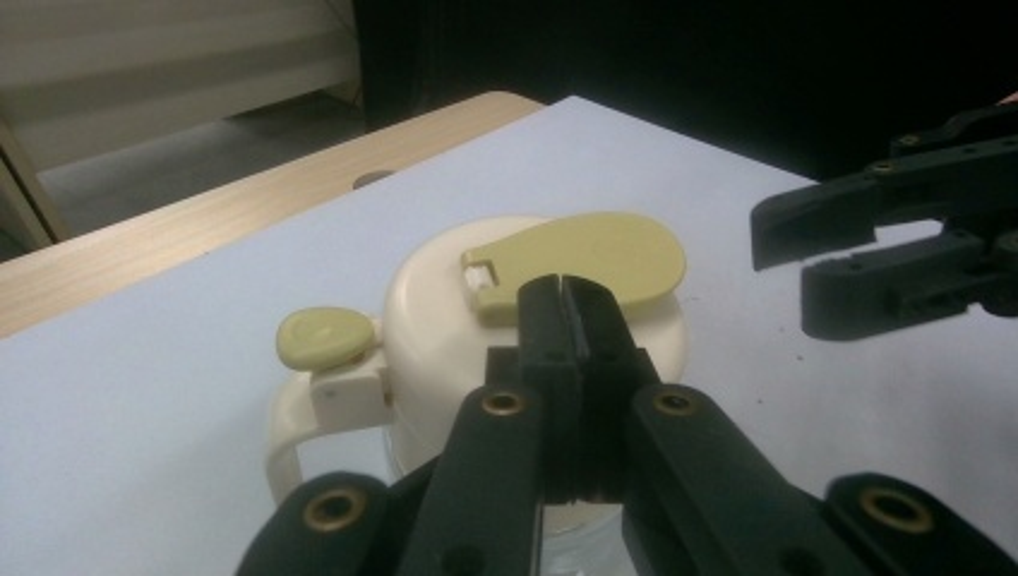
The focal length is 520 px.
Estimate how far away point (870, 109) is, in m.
0.56
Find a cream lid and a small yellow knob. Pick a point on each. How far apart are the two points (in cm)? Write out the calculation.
Cream lid: at (433, 298), depth ≈ 11.1 cm
Small yellow knob: at (325, 334), depth ≈ 11.8 cm
Offset across the image ≈ 2.7 cm
Depth offset = 11.8 - 11.1 = 0.7 cm
Total distance = √(offset across the image² + depth offset²) = √(2.7² + 0.7²) = 2.8 cm
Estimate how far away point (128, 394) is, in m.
0.23
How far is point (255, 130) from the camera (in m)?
1.77
